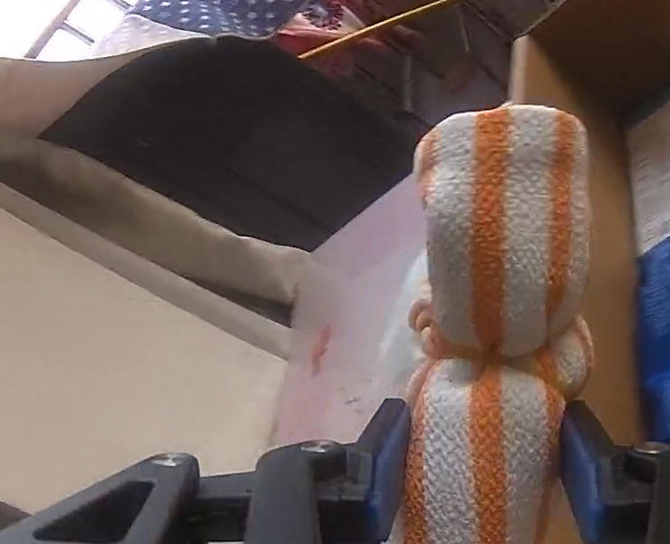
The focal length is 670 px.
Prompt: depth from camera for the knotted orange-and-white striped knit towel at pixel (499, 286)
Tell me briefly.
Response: Its depth is about 0.121 meters.

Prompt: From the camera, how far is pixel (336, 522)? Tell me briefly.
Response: The camera is 0.095 meters from pixel (336, 522).

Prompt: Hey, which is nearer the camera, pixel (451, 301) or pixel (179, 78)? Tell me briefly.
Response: The closer one is pixel (451, 301).

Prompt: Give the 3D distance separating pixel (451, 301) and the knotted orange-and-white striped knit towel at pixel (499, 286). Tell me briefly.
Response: ~0.010 meters

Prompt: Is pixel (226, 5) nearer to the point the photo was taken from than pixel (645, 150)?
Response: No

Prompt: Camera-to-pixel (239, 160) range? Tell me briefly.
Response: 0.982 meters, roughly.

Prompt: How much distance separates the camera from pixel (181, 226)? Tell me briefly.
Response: The depth is 0.824 meters.

